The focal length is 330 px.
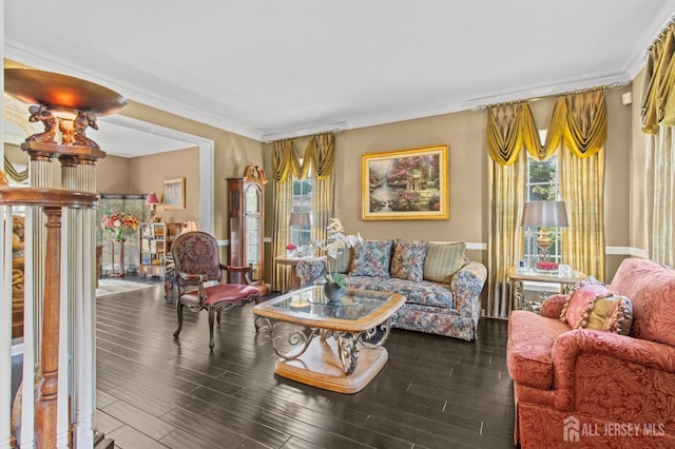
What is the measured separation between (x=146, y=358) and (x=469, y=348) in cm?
295

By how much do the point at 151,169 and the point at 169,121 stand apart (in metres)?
3.64

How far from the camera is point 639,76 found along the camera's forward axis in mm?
3273

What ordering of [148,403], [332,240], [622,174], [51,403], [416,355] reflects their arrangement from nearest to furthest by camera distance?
[51,403] → [148,403] → [416,355] → [622,174] → [332,240]

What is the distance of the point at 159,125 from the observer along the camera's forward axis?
14.0 feet

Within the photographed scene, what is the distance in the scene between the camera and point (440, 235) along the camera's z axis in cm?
455

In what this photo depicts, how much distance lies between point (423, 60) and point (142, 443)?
3722 millimetres

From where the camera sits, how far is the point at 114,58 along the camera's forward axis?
3.23m

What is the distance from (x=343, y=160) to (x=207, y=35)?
108 inches

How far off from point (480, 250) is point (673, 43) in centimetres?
255

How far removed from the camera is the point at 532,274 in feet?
11.2

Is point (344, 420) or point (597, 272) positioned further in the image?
point (597, 272)

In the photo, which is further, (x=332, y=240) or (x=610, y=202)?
(x=332, y=240)

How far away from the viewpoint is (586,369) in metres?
1.60

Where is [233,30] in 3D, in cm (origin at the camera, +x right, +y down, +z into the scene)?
(-87, -163, 279)

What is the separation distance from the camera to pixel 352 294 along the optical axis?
3.14 meters

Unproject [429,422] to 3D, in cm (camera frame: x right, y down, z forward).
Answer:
(56, 119, 201)

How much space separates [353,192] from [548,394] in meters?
3.86

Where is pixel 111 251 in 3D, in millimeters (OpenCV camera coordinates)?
(-5126, 609, 7543)

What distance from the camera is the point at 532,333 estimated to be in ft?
6.86

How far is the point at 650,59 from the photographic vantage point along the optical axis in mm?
2777

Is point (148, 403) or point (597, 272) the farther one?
point (597, 272)

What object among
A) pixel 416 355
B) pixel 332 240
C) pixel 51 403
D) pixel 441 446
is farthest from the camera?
pixel 332 240
